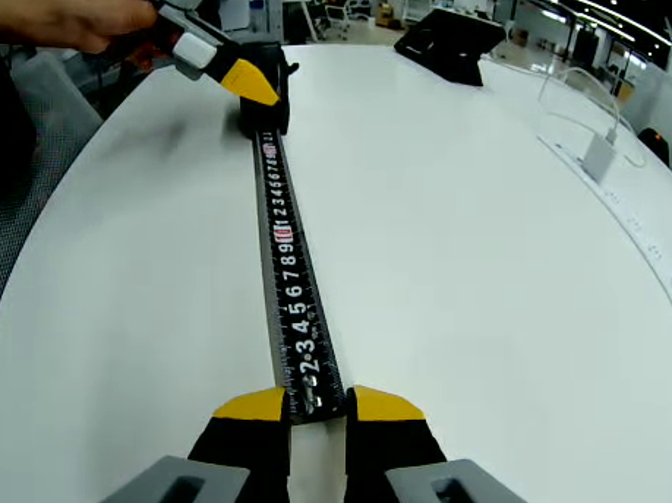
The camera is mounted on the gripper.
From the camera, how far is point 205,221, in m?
0.195 metres.
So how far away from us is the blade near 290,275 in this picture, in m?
0.157 metres.
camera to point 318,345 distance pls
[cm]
12.7 centimetres.
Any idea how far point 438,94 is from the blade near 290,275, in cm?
36.8 centimetres.
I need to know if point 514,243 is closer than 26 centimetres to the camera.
Yes.
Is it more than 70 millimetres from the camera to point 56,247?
Yes.
